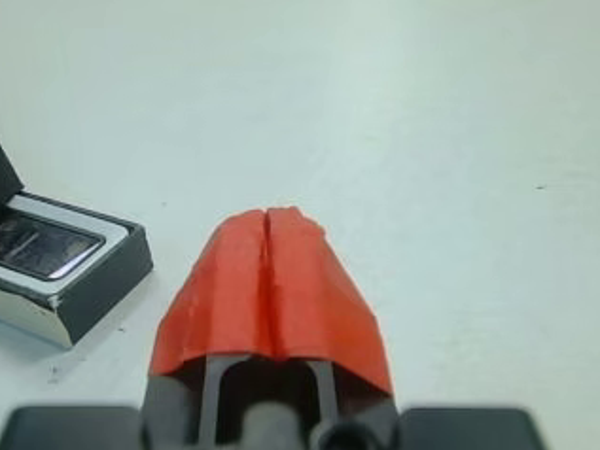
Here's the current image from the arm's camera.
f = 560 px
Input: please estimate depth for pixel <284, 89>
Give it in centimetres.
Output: about 38.1 cm
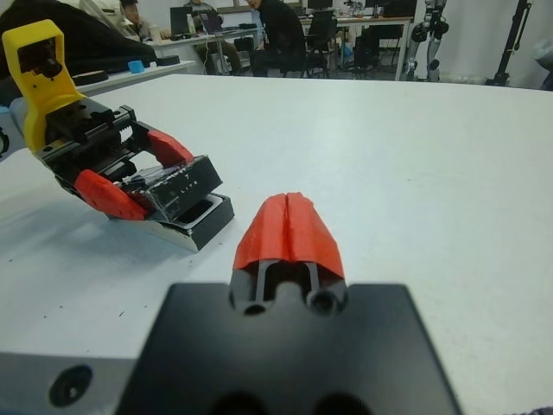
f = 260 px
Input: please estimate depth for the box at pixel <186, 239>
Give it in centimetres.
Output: about 19.3 cm
